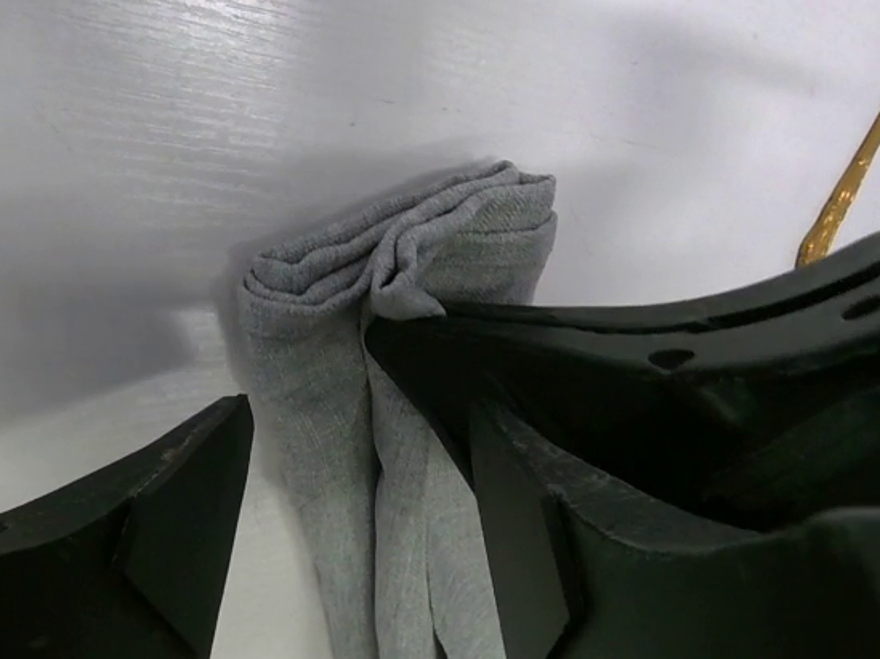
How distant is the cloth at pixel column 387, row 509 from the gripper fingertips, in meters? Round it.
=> The straight-line distance between the gripper tips and the cloth at pixel column 387, row 509 is 0.07 meters.
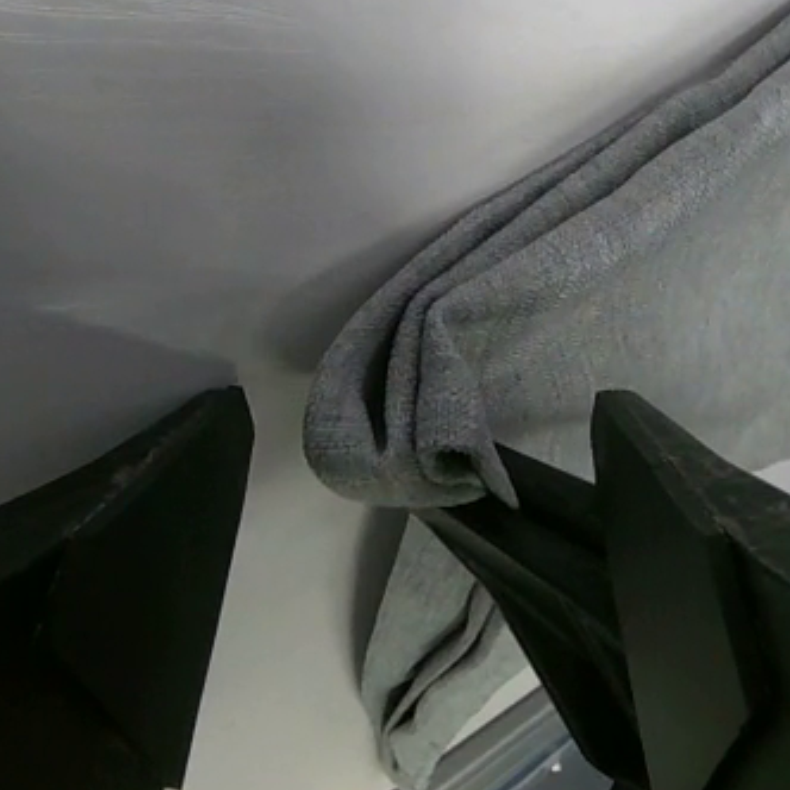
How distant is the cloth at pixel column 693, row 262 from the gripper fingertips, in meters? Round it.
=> The straight-line distance between the gripper tips and the cloth at pixel column 693, row 262 is 0.10 meters.
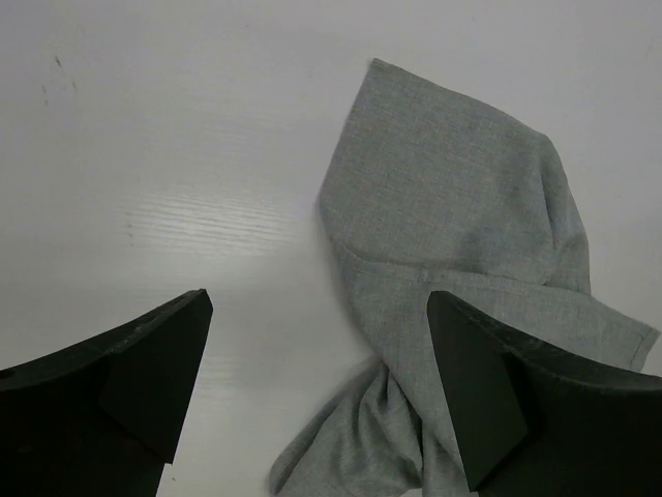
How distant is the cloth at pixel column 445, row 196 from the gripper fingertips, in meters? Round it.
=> The straight-line distance between the gripper tips and the cloth at pixel column 445, row 196 is 0.21 meters.
